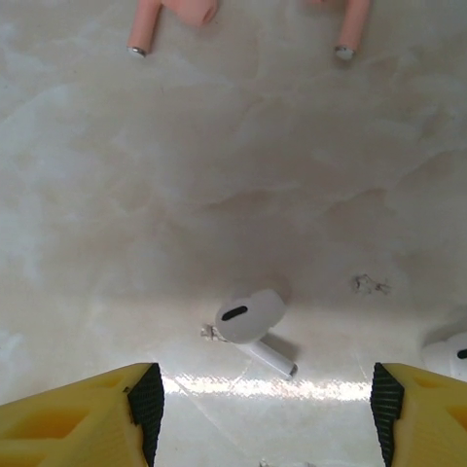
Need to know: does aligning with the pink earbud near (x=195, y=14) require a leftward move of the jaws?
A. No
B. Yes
B
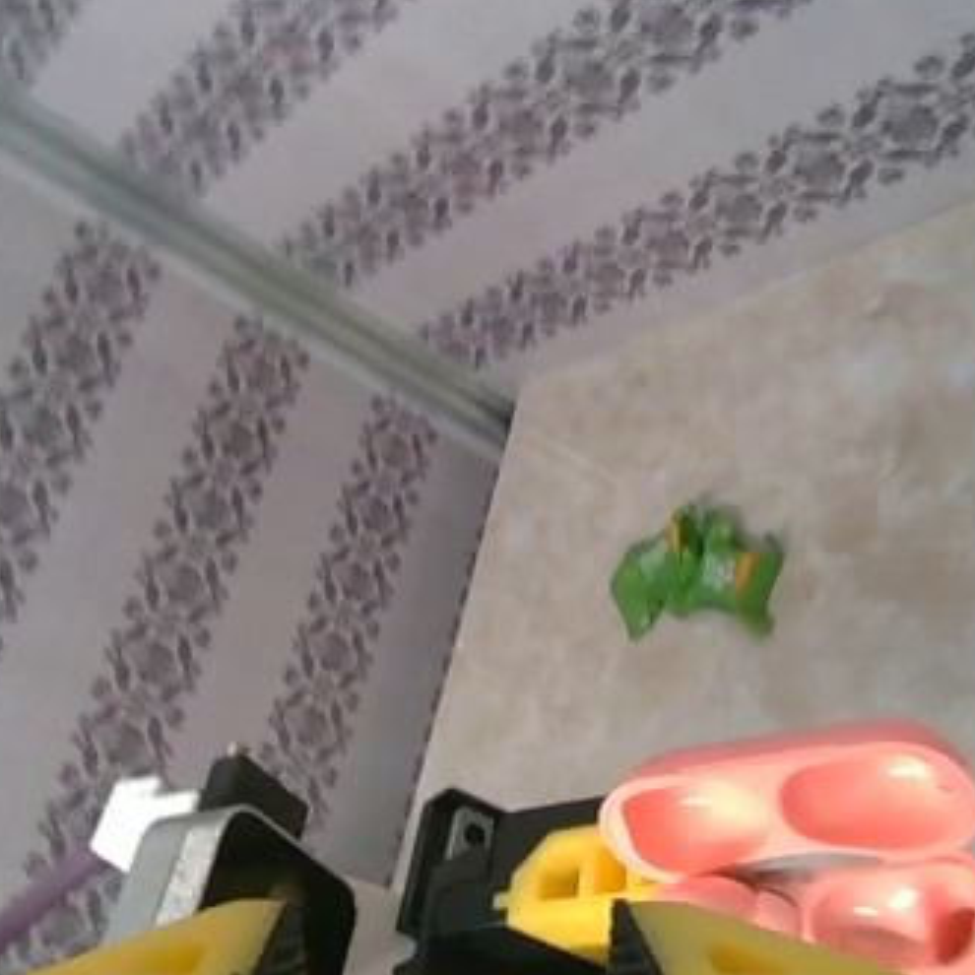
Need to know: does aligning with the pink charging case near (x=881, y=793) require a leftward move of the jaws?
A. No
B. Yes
A
